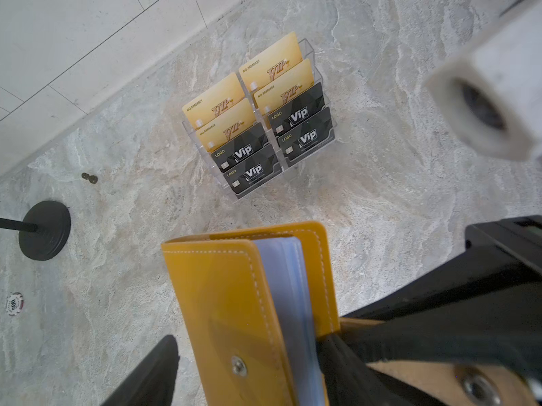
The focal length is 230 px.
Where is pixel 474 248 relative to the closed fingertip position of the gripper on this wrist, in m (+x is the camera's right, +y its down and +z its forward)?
(0.089, -0.037, 0.005)

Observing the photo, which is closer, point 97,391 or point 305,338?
point 305,338

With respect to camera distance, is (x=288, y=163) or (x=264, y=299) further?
(x=288, y=163)

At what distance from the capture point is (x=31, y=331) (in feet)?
1.207

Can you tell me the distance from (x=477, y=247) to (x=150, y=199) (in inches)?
16.78

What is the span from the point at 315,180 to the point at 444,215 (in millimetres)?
178

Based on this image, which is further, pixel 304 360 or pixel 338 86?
pixel 338 86

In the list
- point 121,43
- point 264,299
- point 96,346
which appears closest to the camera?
point 264,299

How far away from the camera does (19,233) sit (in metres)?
0.404

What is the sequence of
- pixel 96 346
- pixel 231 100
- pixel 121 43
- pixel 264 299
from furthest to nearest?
pixel 121 43 → pixel 96 346 → pixel 231 100 → pixel 264 299

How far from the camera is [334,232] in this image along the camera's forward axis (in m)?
0.344

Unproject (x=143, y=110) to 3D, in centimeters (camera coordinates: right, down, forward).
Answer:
(-25.9, -17.4, 44.5)

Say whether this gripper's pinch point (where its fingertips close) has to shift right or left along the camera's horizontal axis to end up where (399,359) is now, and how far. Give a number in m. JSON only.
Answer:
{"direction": "right", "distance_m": 0.053}

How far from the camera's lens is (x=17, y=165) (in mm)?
463

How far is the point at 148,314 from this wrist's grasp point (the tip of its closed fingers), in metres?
0.341

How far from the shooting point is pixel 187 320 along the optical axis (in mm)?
117

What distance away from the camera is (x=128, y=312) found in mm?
353

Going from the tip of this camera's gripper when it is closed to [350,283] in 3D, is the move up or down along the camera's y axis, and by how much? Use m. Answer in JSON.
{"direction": "down", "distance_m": 0.052}

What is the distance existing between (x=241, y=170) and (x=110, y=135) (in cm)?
31.0

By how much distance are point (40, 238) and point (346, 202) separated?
558 millimetres

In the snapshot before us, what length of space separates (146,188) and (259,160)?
222 millimetres

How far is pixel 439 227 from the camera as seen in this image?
1.079ft

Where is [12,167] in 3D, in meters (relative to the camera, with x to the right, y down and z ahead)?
(-0.583, -0.077, 0.464)

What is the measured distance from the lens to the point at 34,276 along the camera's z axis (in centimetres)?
39.3

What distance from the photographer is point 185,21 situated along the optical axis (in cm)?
46.1

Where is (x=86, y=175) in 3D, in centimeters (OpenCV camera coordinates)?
(-35.3, -4.9, 40.7)

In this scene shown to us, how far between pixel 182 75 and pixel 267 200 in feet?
1.003
